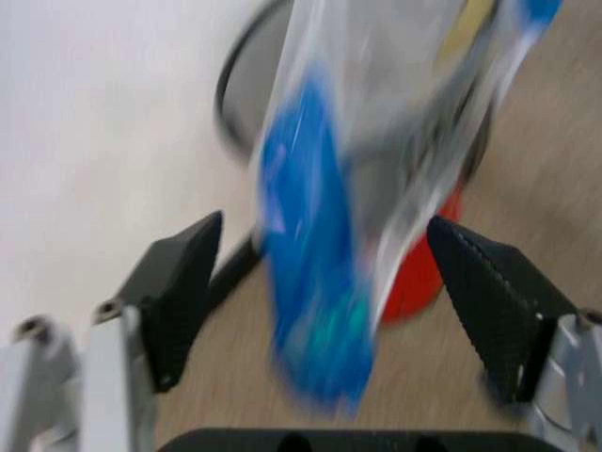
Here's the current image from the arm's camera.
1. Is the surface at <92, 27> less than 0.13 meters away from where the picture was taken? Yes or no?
No.
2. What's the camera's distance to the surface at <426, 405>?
0.341 meters.
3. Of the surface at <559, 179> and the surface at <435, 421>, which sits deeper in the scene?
The surface at <559, 179>.
